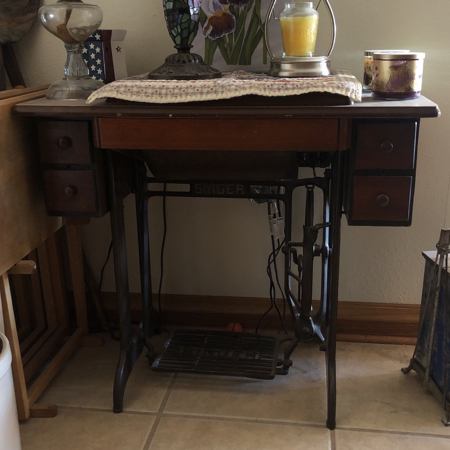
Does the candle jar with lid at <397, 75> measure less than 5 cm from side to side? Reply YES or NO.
NO
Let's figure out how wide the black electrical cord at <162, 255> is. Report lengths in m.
I'd estimate 0.007 m.
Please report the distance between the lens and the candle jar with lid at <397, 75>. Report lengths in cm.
166.6 cm or so.
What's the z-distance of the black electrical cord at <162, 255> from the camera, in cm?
Maybe 218.1 cm.
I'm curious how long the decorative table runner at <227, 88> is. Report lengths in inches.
Roughly 21.2 in at its longest.
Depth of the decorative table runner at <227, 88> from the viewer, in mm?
Approximately 1626 mm.
